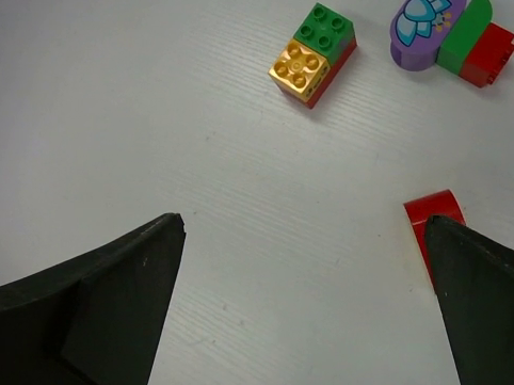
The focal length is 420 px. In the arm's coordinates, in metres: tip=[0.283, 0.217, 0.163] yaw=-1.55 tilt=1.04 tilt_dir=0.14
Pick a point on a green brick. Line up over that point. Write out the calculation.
Green brick: pixel (324, 32)
Where the gripper would land: (350, 231)
Gap right in the picture: about -0.011 m
Gap up in the picture: about 0.139 m
Picture right, in the arm's axes = (cos(yaw), sin(yaw)) = (cos(-1.55), sin(-1.55)) = (0.021, -1.000)
Picture up, in the arm's axes = (-sin(yaw), cos(yaw)) = (1.000, 0.021)
Move = gap right * picture right + gap up * picture up = -0.011 * (0.021, -1.000) + 0.139 * (1.000, 0.021) = (0.139, 0.014) m
Target = tip + move = (0.283, 0.217) + (0.139, 0.014) = (0.422, 0.231) m
Distance to move = sqrt(0.139^2 + 0.014^2) = 0.140 m
Lined up already (within 0.02 m)? 0.140 >= 0.02, so no
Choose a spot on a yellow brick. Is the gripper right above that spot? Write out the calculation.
Yellow brick: pixel (299, 69)
Where the gripper would land: (350, 231)
Gap right in the picture: about -0.030 m
Gap up in the picture: about 0.113 m
Picture right, in the arm's axes = (cos(yaw), sin(yaw)) = (cos(-1.55), sin(-1.55)) = (0.021, -1.000)
Picture up, in the arm's axes = (-sin(yaw), cos(yaw)) = (1.000, 0.021)
Move = gap right * picture right + gap up * picture up = -0.030 * (0.021, -1.000) + 0.113 * (1.000, 0.021) = (0.112, 0.032) m
Target = tip + move = (0.283, 0.217) + (0.112, 0.032) = (0.395, 0.249) m
Distance to move = sqrt(0.112^2 + 0.032^2) = 0.116 m
Lined up (within 0.02 m)? 0.116 >= 0.02, so no
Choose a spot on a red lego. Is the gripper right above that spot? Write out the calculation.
Red lego: pixel (493, 49)
Where the gripper would land: (350, 231)
Gap right in the picture: about 0.100 m
Gap up in the picture: about 0.119 m
Picture right, in the arm's axes = (cos(yaw), sin(yaw)) = (cos(-1.55), sin(-1.55)) = (0.021, -1.000)
Picture up, in the arm's axes = (-sin(yaw), cos(yaw)) = (1.000, 0.021)
Move = gap right * picture right + gap up * picture up = 0.100 * (0.021, -1.000) + 0.119 * (1.000, 0.021) = (0.121, -0.098) m
Target = tip + move = (0.283, 0.217) + (0.121, -0.098) = (0.404, 0.119) m
Distance to move = sqrt(0.121^2 + (-0.098)^2) = 0.156 m
Lined up (within 0.02 m)? 0.156 >= 0.02, so no
